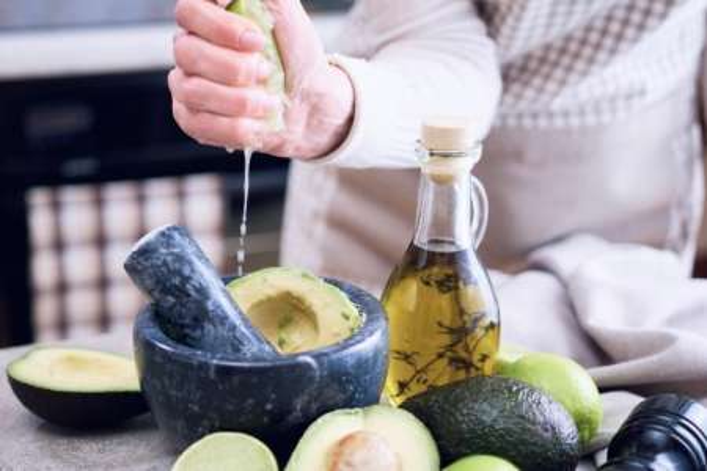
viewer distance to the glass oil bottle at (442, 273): 111.6 centimeters.
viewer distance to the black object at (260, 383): 101.5 centimeters.
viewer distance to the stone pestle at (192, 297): 104.6 centimeters.
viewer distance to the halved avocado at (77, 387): 108.9 centimeters.
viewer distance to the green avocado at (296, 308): 108.6 centimeters.
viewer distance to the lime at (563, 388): 108.3 centimeters.
